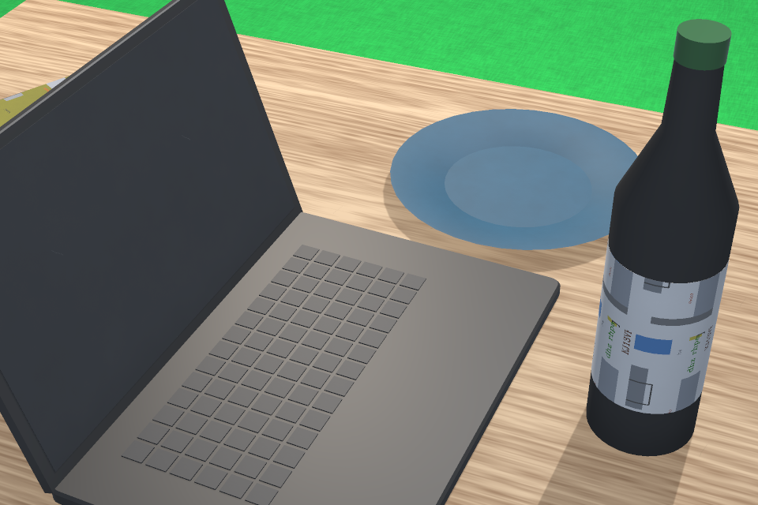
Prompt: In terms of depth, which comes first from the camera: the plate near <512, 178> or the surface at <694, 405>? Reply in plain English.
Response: The surface at <694, 405> is nearer the lens.

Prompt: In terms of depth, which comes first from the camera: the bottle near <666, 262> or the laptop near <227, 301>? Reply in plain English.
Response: The bottle is nearer the lens.

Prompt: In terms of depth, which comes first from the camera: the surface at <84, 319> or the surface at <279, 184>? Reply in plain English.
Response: The surface at <84, 319> is nearer the lens.

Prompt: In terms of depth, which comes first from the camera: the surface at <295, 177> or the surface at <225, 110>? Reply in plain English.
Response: The surface at <225, 110> is nearer the lens.

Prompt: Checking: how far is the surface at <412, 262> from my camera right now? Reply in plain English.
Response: 1.010 metres or so.

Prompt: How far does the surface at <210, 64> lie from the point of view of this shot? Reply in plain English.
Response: It's roughly 0.963 metres from the lens.

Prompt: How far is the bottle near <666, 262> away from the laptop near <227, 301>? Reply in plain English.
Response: My estimate is 0.365 metres.

